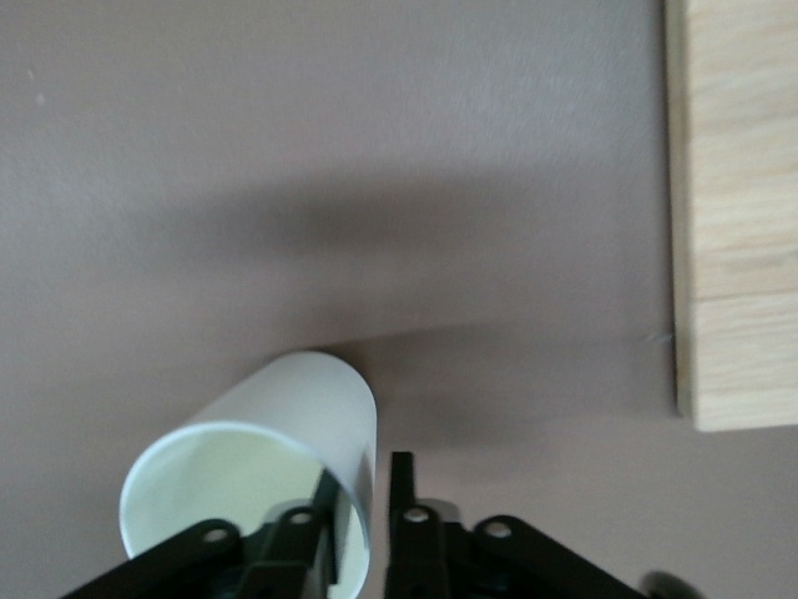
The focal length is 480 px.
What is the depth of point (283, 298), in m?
0.20
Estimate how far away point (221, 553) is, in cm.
10.4
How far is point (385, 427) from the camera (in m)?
0.22
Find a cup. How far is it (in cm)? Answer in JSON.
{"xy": [253, 454], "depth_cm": 18.8}
